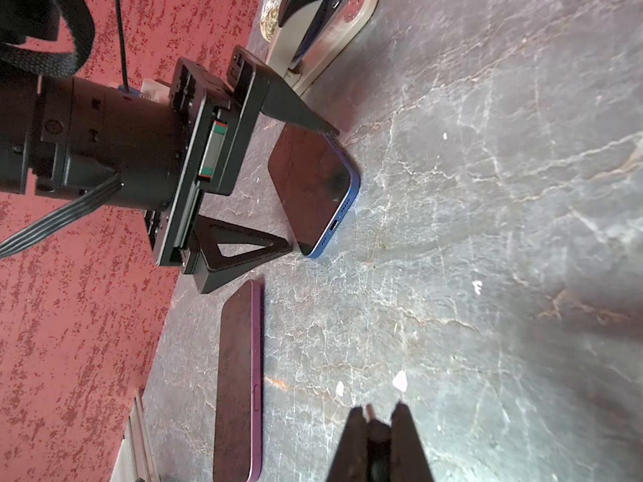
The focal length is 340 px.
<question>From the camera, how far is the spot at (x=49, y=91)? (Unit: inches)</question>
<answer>6.5 in</answer>
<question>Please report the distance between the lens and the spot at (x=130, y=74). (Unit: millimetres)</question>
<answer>585 mm</answer>
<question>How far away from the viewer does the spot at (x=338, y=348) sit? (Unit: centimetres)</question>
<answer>21.3 cm</answer>
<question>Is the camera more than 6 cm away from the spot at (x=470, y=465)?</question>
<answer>Yes</answer>
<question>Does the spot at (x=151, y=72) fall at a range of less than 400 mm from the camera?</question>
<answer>No</answer>
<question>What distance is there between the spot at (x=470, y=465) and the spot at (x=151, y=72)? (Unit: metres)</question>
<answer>0.667 m</answer>
